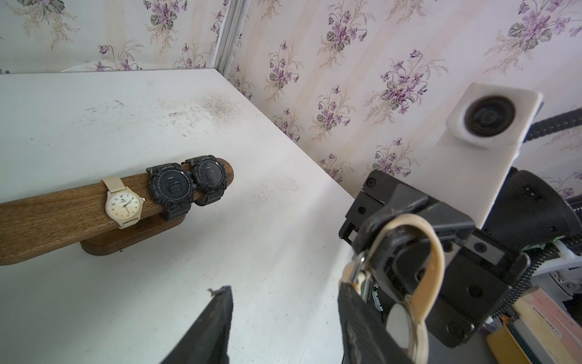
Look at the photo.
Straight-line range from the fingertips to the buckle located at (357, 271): 34 millimetres.
